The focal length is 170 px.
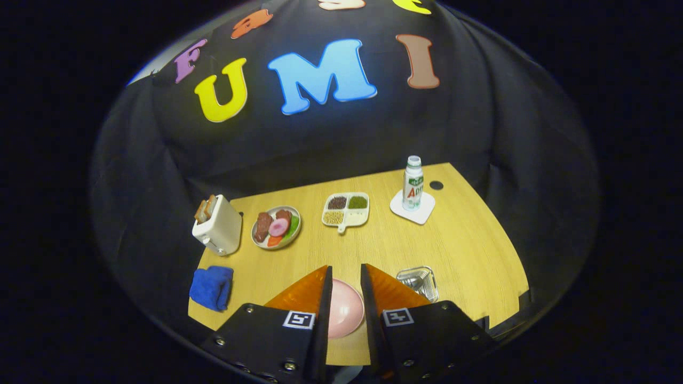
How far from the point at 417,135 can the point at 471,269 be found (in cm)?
57.2

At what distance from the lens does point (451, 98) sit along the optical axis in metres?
0.48

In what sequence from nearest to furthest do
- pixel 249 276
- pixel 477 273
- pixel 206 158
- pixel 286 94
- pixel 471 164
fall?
pixel 477 273
pixel 249 276
pixel 286 94
pixel 206 158
pixel 471 164

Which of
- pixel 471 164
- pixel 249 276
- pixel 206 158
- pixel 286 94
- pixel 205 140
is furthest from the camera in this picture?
pixel 471 164

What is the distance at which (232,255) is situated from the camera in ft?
1.56

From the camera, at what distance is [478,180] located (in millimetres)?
710

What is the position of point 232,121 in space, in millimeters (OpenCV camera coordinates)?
(-425, -313, 477)

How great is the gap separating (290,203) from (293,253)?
0.27 meters

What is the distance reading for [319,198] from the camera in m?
0.67

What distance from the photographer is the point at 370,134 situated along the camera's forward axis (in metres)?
0.59

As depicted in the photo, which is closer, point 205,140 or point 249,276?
point 249,276

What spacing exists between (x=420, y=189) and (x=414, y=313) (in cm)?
46.1

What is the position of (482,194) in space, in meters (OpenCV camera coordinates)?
(0.697, 0.000, 0.672)

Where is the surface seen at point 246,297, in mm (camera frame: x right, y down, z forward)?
(-283, 335, 335)

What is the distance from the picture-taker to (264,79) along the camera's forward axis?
0.39 meters

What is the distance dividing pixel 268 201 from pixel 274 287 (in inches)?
17.46

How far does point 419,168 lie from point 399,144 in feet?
0.77

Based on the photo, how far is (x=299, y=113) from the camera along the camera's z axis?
0.51 m

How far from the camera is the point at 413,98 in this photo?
1.615ft

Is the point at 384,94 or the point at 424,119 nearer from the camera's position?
the point at 384,94

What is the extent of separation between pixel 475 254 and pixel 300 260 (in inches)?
19.71

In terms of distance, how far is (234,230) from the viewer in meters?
0.50

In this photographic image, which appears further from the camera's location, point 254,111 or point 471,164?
point 471,164
